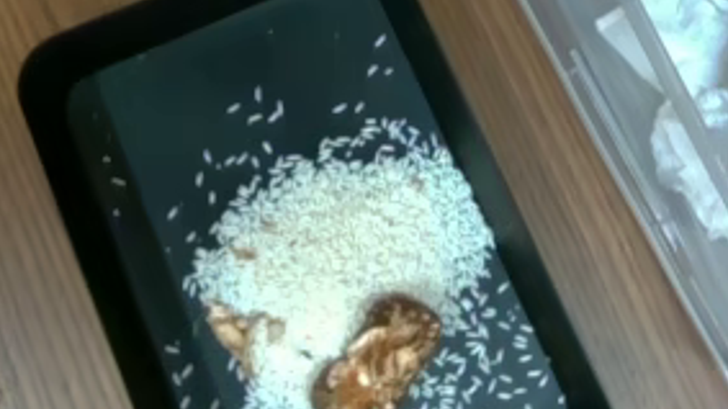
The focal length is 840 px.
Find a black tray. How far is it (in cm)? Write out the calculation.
Pixel: (286, 24)
Opposite edges: (113, 348), (504, 190)
Size in pixels = √((504 − 113)² + (348 − 190)²) = 422 px
Real size ≈ 20.0 cm
Depth = focal length × real size ÷ size in pixels = 840 × 20.0 ÷ 422 = 39.8 cm
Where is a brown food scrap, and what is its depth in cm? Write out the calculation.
Pixel: (366, 379)
Opposite edges: (347, 347), (407, 387)
Size in pixels = √((407 − 347)² + (387 − 347)²) = 72 px
Real size ≈ 3.3 cm
Depth = focal length × real size ÷ size in pixels = 840 × 3.3 ÷ 72 = 38.5 cm
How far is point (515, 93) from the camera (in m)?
0.421
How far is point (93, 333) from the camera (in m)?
0.392
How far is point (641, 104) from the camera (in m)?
0.409
